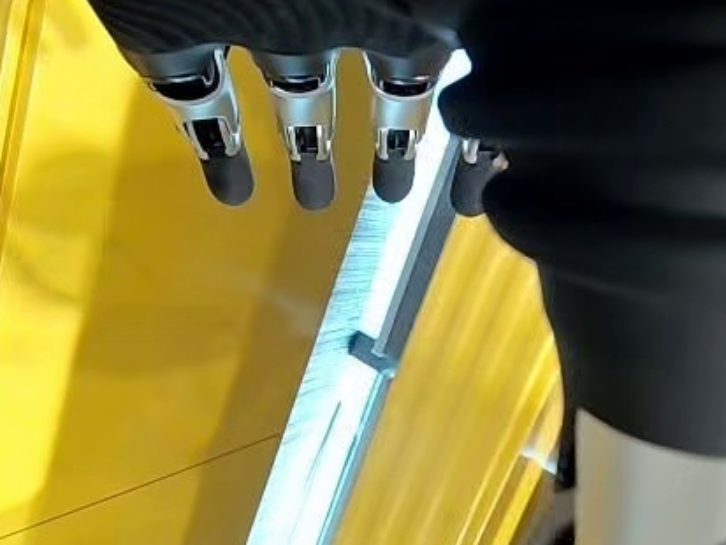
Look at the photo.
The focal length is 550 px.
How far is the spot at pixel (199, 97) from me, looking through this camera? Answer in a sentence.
Judging by eye, the spot at pixel (199, 97) is 0.124 m from the camera.
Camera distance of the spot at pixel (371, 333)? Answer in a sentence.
Seen from the camera, the spot at pixel (371, 333) lies at a depth of 1.108 m.
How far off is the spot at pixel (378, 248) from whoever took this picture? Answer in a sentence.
Seen from the camera, the spot at pixel (378, 248) lies at a depth of 1.025 m.
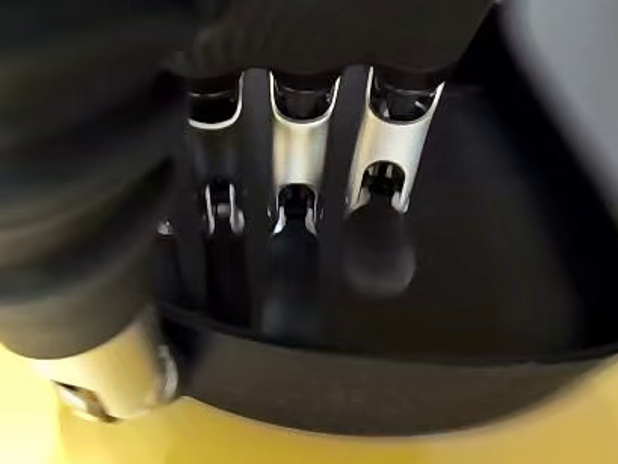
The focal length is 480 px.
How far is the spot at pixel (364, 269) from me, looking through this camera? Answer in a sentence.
Judging by eye, the spot at pixel (364, 269) is 0.177 m from the camera.
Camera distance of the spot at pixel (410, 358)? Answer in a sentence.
Seen from the camera, the spot at pixel (410, 358) lies at a depth of 0.123 m.
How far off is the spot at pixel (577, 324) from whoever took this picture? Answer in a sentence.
Seen from the camera, the spot at pixel (577, 324) lies at a depth of 0.202 m.
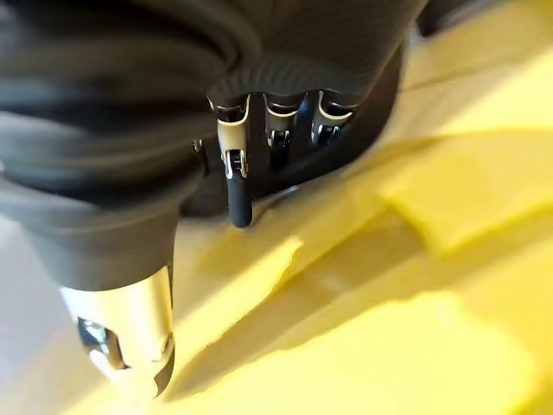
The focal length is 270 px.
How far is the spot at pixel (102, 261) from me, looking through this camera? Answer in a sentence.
Judging by eye, the spot at pixel (102, 261) is 0.064 m from the camera.
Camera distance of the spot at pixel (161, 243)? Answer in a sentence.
Seen from the camera, the spot at pixel (161, 243) lies at a depth of 0.070 m.
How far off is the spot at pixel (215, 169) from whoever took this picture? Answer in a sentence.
Seen from the camera, the spot at pixel (215, 169) lies at a depth of 0.180 m.
